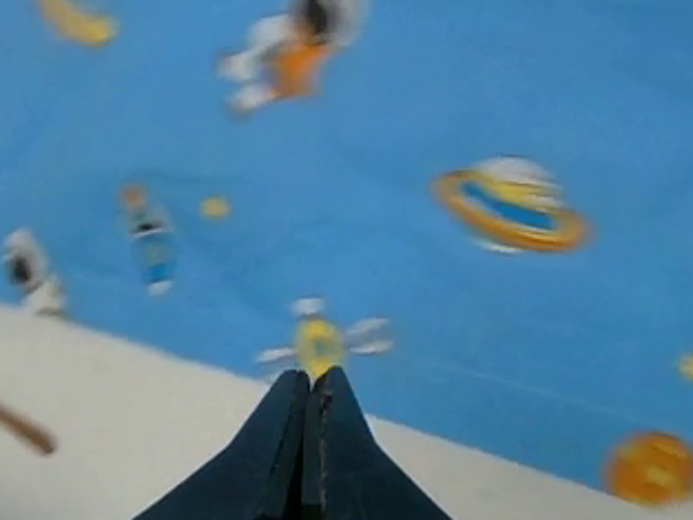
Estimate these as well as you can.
Please tell me the depth of point (271,293) as seen from the camera. In centimeters, please. Round it.
39 centimeters
Along the viewing direction, how far away is point (235,302)? In centimeters, please. Round it.
40 centimeters
How far off is point (229,182) from whoever took this picture? In centimeters, please. Round it.
40 centimeters
If I drew a straight line from point (200,102) to point (324,43), how long would it be? In centimeters, please. Round it.
7 centimeters
What depth would a depth sensor at the camera report for point (324,43)? In centimeters, please. Round it.
36 centimeters
